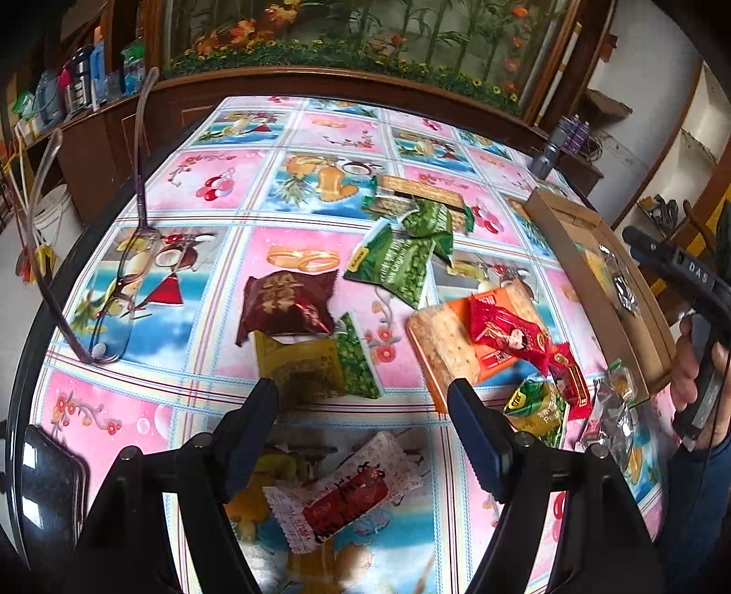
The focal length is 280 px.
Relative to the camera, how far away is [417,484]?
0.414 ft

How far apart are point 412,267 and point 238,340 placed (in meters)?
0.123

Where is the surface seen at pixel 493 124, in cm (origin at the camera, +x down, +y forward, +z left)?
(-90.0, 105.8, -63.5)

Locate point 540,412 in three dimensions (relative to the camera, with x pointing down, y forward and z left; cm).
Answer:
(6.4, 13.8, -10.7)

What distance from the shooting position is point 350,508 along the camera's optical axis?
10.2 centimetres

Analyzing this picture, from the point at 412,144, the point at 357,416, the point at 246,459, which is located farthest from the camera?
the point at 412,144

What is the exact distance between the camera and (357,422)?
0.145m

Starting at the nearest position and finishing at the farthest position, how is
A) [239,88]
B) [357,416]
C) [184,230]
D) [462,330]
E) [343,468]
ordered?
[343,468] < [357,416] < [462,330] < [184,230] < [239,88]

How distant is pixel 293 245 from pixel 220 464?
0.571ft

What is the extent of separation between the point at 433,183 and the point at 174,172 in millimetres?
313

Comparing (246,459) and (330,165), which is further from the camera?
(330,165)

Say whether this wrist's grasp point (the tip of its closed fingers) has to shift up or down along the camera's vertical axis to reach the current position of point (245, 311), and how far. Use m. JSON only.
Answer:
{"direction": "up", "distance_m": 0.032}

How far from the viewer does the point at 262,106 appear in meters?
0.368

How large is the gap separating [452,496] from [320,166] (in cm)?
32.6

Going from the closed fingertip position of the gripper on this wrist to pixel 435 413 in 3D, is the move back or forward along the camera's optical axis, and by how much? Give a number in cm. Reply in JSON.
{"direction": "forward", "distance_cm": 2.5}

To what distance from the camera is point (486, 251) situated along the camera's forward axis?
9.93 inches

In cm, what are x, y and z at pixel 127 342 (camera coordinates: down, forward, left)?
(2.3, 13.7, 15.7)

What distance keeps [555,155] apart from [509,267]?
40.1 cm

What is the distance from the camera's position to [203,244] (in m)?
0.194

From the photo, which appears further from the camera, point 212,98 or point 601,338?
point 212,98

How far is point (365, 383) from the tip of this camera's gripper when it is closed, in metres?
0.012

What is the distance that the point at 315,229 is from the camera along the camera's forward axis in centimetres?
22.3

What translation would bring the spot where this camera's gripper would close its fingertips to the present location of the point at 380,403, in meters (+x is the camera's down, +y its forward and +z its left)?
(0.020, 0.023, -0.010)

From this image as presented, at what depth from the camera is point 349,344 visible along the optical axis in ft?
0.491

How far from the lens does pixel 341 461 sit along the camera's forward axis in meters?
0.131

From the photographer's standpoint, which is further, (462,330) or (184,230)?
(184,230)

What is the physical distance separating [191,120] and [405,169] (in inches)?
45.25
